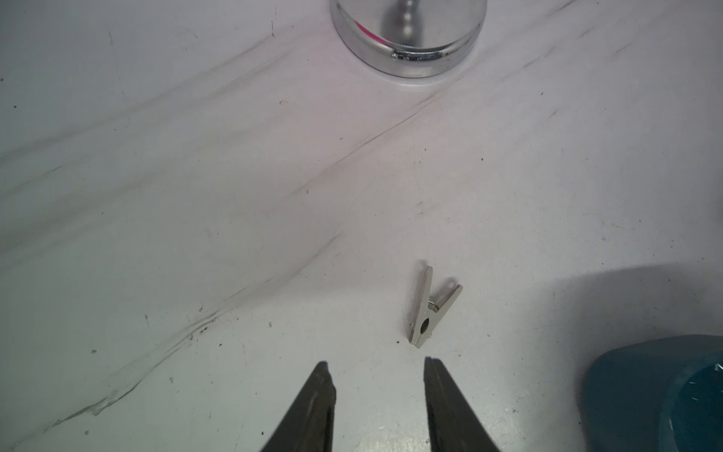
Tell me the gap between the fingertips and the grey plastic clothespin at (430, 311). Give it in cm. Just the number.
10.4
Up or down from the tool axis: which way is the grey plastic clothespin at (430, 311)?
down
